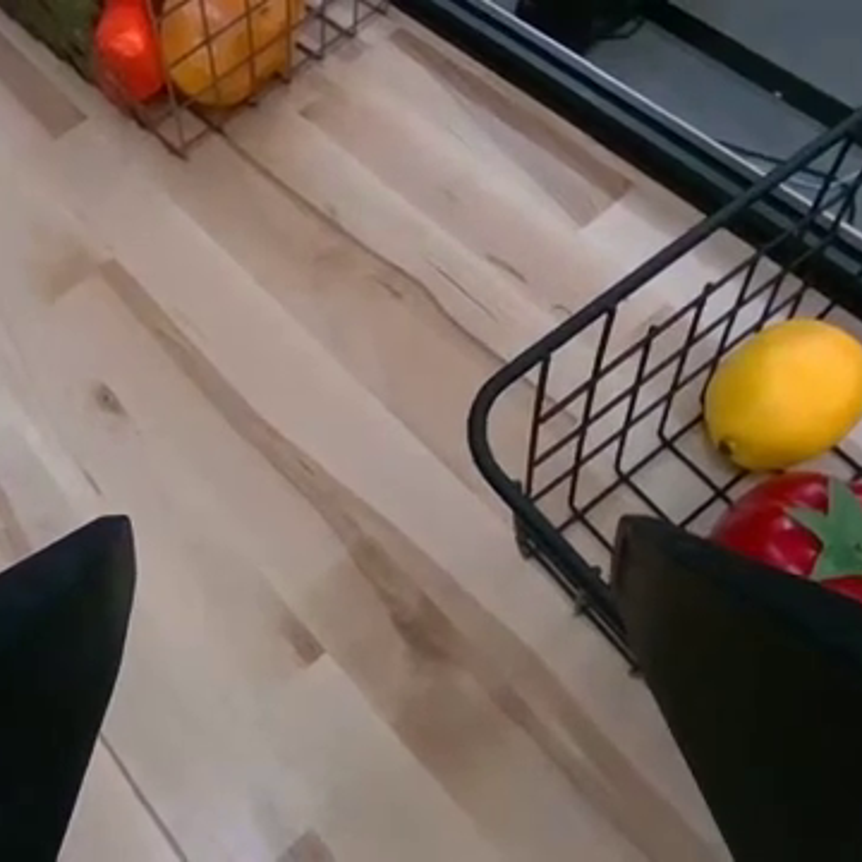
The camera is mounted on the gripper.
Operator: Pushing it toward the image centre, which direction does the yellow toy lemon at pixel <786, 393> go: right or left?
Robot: left
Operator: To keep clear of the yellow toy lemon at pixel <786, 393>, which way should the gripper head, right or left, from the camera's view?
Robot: left
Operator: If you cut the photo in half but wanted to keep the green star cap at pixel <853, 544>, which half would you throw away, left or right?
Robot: left
